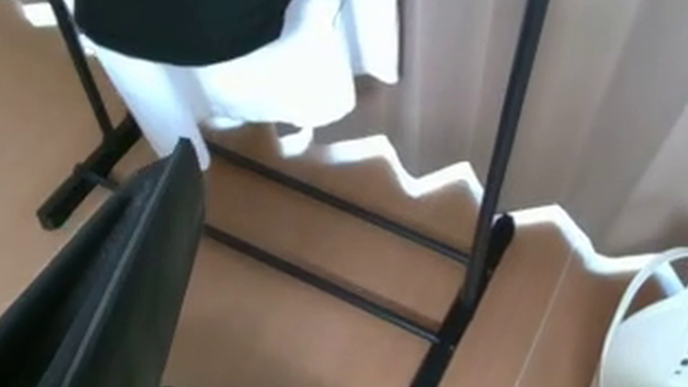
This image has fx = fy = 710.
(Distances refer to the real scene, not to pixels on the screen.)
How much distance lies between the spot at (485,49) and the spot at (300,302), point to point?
approximately 53.3 centimeters
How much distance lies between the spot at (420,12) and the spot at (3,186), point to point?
approximately 89.7 centimeters
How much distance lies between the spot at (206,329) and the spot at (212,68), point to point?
approximately 47.3 centimeters
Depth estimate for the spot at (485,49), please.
approximately 109.6 centimeters
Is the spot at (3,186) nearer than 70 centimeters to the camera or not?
nope
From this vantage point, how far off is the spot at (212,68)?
approximately 96.1 centimeters
